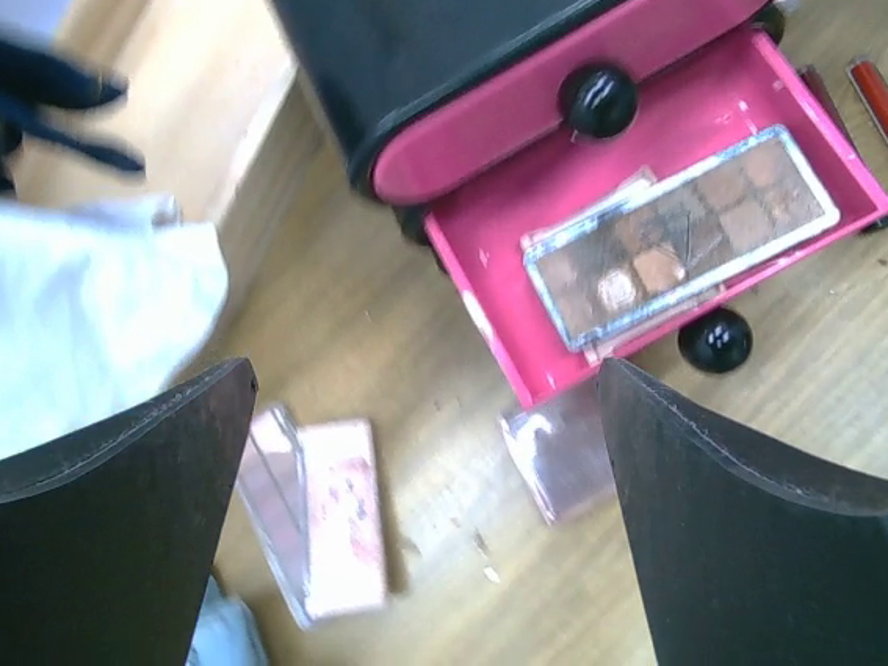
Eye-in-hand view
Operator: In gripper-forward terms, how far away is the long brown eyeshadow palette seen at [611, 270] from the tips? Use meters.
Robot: 0.109 m
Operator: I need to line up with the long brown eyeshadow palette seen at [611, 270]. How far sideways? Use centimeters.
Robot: 8.1 cm right
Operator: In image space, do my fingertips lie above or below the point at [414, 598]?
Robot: above
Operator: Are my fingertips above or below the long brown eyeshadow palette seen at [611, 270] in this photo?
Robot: below
